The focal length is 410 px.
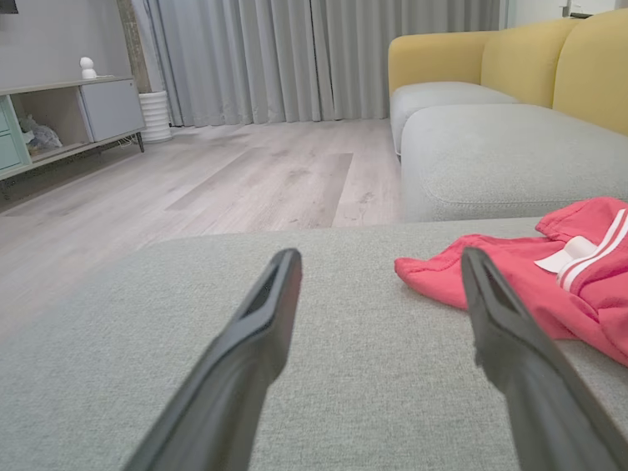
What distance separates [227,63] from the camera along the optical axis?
3717 millimetres

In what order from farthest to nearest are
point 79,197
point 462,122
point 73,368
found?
point 79,197 → point 462,122 → point 73,368

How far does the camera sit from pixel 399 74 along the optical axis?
2.78 meters

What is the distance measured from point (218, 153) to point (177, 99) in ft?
4.88

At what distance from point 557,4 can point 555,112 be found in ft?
4.22

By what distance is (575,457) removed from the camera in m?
0.05

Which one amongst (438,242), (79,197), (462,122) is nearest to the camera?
(438,242)

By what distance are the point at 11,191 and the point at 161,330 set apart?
2.48m

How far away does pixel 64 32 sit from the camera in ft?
9.03

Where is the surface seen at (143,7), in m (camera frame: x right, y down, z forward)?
(-1.431, -1.928, 3.612)

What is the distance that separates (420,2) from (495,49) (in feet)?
4.53

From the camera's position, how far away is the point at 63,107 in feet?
8.02

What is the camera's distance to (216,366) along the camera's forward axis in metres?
0.07

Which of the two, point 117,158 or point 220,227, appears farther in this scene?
point 117,158

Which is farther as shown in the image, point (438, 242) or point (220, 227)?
point (220, 227)

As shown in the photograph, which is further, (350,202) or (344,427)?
(350,202)

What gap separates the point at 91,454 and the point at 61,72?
3.10 meters

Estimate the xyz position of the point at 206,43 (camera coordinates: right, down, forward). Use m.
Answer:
(-0.923, -1.674, 3.679)

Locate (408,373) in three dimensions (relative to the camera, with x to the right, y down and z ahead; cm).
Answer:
(5.8, 8.5, 24.5)

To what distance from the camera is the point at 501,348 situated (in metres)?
0.07

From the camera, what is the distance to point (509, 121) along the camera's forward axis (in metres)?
1.07

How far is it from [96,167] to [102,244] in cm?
134.0

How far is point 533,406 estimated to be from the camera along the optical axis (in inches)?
2.48
